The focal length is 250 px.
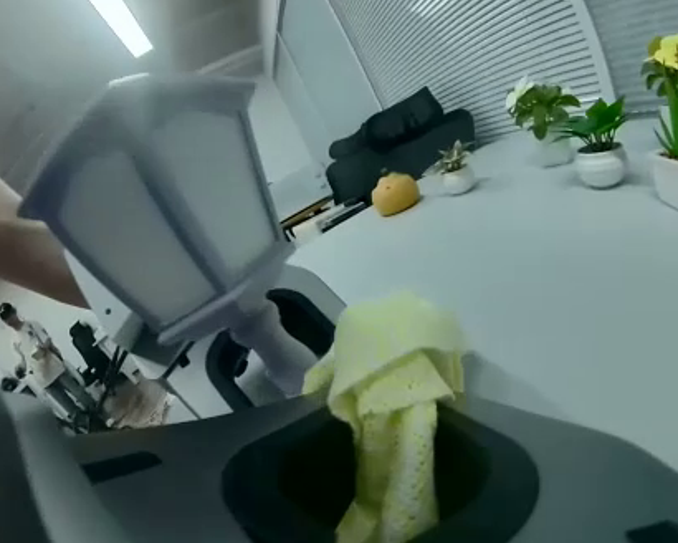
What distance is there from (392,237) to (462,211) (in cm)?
11.3

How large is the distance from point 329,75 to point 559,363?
208.0cm

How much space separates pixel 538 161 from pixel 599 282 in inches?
12.34

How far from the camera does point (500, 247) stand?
205mm

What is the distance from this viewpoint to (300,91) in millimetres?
2301

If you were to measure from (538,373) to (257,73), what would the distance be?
4.218 meters

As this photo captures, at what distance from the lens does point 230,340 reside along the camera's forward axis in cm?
15.2

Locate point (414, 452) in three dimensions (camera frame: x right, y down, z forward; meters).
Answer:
(0.024, 0.064, 0.074)

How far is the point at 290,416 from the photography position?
76 mm

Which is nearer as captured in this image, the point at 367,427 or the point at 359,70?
the point at 367,427

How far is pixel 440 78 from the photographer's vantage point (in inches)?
30.45

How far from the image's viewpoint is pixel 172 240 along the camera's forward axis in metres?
0.056

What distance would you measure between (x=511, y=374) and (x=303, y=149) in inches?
147.91

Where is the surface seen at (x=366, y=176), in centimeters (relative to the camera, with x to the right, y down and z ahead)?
(12.9, -48.0, 120.3)

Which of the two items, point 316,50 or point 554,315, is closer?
point 554,315

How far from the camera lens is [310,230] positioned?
1.192m

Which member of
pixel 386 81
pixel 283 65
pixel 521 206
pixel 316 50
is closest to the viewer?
pixel 521 206

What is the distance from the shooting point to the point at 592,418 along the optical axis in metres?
0.066

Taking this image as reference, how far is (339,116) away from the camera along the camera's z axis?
180.9 cm

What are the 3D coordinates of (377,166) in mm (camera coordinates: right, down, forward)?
(169, -485, 1083)

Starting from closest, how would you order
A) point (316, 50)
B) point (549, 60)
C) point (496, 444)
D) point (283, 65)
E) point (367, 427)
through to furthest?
1. point (496, 444)
2. point (367, 427)
3. point (549, 60)
4. point (316, 50)
5. point (283, 65)

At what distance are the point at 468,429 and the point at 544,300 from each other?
122 mm

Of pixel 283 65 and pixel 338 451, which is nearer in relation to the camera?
pixel 338 451
